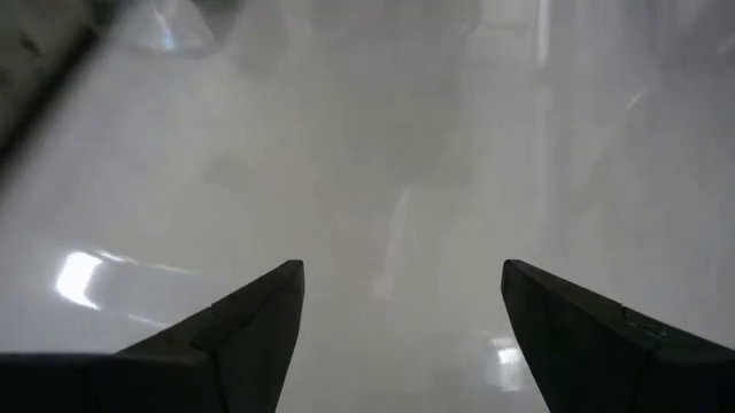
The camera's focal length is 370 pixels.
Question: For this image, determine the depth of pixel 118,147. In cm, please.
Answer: Roughly 34.3 centimetres.

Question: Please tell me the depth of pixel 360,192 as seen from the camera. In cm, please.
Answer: Roughly 28.4 centimetres.

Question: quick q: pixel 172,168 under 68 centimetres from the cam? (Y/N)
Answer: Y.

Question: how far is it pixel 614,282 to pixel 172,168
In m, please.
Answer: Roughly 0.346 metres.

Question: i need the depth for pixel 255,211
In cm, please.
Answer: Roughly 29.0 centimetres.

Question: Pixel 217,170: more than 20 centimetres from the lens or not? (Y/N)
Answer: Y.

